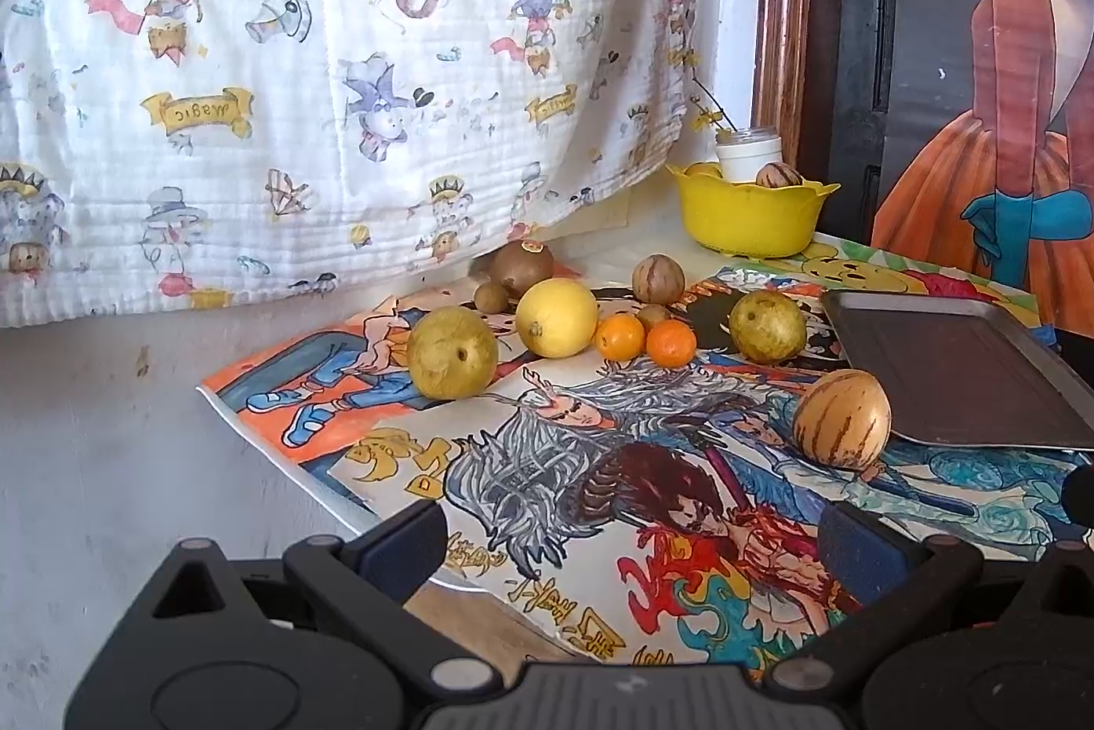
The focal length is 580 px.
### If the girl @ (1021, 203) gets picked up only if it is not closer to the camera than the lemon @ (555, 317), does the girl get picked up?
Yes

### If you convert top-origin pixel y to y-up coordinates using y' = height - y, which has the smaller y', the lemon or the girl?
The lemon

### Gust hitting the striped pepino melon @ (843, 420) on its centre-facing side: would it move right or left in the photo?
Right

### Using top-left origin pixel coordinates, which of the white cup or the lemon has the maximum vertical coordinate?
The lemon

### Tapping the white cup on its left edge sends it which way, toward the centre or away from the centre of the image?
Away from the centre

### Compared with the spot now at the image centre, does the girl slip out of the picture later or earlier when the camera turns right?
Later

